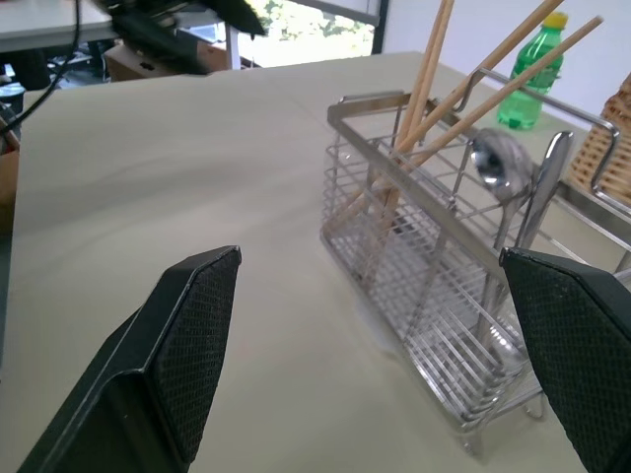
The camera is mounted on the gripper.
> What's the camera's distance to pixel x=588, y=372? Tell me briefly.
I'd estimate 2.7 inches.
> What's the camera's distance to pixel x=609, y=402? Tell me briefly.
I'd estimate 2.5 inches.
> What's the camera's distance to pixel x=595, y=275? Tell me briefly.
I'd estimate 2.9 inches.
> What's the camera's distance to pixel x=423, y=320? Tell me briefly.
I'd estimate 10.4 inches.
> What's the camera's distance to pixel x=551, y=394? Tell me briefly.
I'd estimate 3.1 inches.
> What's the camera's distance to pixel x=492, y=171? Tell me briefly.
I'd estimate 8.4 inches.
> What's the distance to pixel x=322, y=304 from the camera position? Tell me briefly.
12.3 inches or so.
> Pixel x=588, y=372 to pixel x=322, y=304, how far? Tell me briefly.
About 9.9 inches apart.
